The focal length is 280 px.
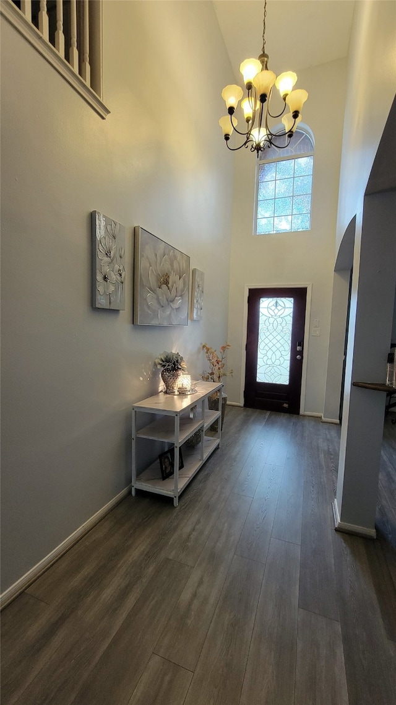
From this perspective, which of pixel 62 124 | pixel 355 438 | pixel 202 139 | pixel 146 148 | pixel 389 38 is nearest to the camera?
pixel 389 38

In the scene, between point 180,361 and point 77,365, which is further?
point 180,361

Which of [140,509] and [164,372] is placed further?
[164,372]

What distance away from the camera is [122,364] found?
2.02 metres

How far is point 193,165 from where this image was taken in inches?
119

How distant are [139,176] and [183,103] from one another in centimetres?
128

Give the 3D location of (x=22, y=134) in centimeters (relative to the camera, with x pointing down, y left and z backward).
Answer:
(-96, 77, -124)

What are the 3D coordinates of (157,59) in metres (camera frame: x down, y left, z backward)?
(-2.31, 0.32, -2.21)

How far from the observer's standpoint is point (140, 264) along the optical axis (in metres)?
2.08

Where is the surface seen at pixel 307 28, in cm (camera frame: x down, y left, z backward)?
(-400, -135, -348)

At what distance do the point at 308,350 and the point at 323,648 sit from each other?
3412 millimetres

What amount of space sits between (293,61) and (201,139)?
2.20 m

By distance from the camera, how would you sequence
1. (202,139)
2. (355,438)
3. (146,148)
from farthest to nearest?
(202,139)
(146,148)
(355,438)

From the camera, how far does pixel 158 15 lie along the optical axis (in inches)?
86.1

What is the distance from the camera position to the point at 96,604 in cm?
132

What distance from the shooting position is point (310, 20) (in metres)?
3.38

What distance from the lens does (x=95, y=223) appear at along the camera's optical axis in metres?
1.65

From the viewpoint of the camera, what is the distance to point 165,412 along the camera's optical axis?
2.00 metres

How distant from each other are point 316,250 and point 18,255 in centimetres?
388

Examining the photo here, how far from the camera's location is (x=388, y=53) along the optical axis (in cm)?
113

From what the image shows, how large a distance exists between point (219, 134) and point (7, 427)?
166 inches

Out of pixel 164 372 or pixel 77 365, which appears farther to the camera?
pixel 164 372

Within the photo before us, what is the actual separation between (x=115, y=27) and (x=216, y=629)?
331 centimetres
